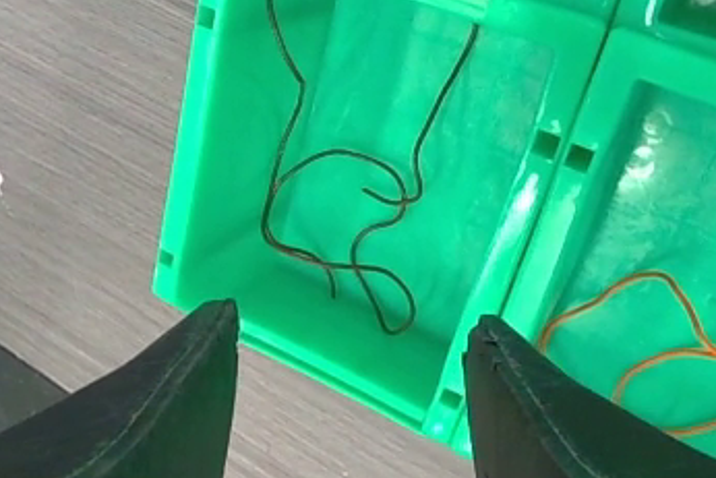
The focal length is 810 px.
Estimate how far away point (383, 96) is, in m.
0.32
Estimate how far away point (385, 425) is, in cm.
36.7
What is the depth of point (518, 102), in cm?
29.7
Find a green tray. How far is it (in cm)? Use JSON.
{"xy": [375, 15], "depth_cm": 30.8}
